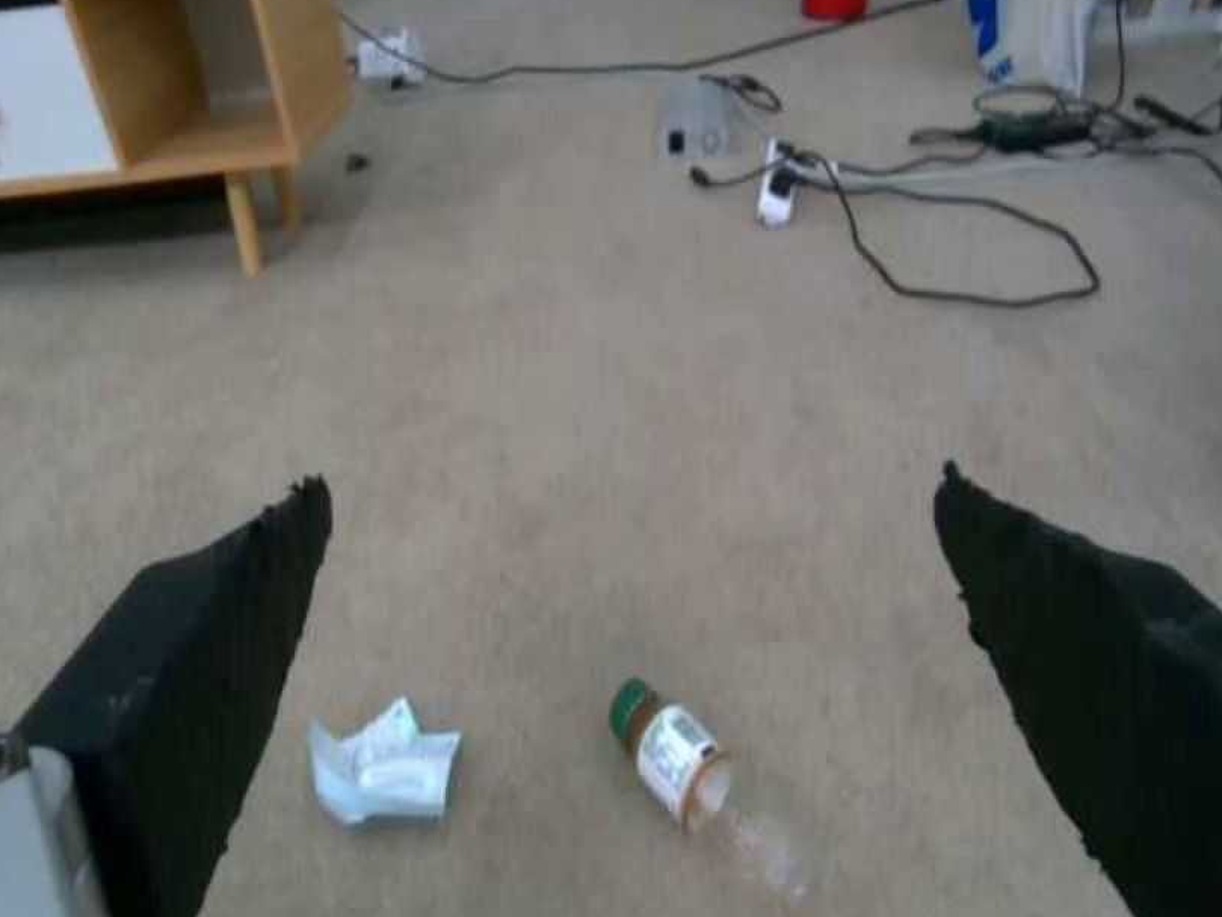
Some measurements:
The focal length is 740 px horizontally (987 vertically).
Would you mind estimating how wide the bottle at [675, 753] is? Reply in plain English. -> The bottle at [675, 753]: about 53 mm.
depth from camera for the white power strip at [378, 61]
Reply in plain English. -> The camera is 2025 mm from the white power strip at [378, 61].
